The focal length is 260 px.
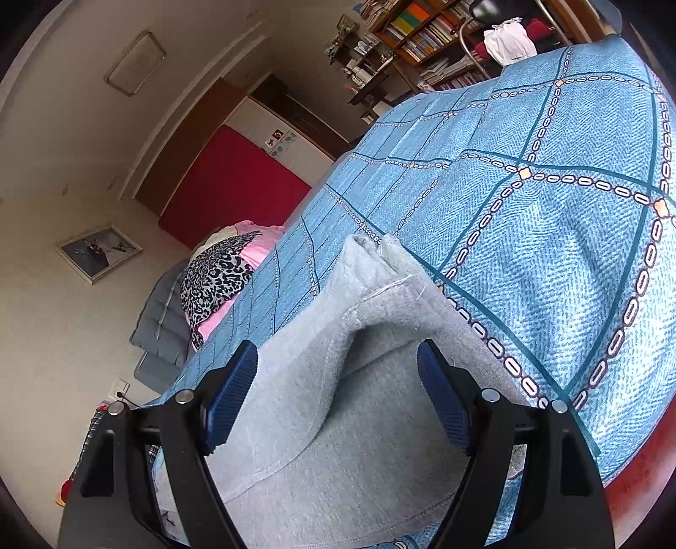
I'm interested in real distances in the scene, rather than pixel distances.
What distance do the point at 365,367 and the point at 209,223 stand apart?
3860 mm

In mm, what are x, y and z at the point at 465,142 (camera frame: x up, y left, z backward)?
(175, -171, -277)

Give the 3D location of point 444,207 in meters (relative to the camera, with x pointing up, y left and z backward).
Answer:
(0.064, -0.100, -0.217)

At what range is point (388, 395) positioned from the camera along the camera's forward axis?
14.7cm

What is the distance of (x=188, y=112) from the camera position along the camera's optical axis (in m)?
3.04

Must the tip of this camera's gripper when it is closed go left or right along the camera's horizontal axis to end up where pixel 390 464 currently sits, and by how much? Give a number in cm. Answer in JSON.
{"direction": "right", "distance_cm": 3.0}

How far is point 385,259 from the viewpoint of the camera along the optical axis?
0.716 feet

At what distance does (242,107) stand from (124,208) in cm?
233.0

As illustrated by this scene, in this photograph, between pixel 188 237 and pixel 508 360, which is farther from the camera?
pixel 188 237

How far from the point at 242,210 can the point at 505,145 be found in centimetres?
369.4

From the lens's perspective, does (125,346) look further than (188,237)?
No

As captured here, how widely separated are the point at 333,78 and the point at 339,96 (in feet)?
1.29

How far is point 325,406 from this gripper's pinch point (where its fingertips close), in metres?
0.07

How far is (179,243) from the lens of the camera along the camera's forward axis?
3387 mm

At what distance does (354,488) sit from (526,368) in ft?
0.40

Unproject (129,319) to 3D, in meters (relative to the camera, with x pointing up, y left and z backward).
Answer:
(-0.340, 1.637, -1.580)

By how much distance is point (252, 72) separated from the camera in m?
3.58

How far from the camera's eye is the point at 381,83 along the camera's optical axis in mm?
2654

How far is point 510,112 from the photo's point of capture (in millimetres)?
188

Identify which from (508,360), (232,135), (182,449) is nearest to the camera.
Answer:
(182,449)

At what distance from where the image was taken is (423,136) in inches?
15.68

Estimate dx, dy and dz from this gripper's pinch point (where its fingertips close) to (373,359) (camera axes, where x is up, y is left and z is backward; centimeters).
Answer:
(-2.0, -2.5, -4.1)

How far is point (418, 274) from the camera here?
0.18 metres

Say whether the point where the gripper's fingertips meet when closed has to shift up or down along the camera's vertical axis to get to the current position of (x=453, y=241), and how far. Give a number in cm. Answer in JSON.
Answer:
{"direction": "up", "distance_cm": 6.3}

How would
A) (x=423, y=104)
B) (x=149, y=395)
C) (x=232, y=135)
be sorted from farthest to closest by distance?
(x=232, y=135)
(x=149, y=395)
(x=423, y=104)

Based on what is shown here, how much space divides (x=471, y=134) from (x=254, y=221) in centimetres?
357.3

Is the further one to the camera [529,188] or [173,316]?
[173,316]
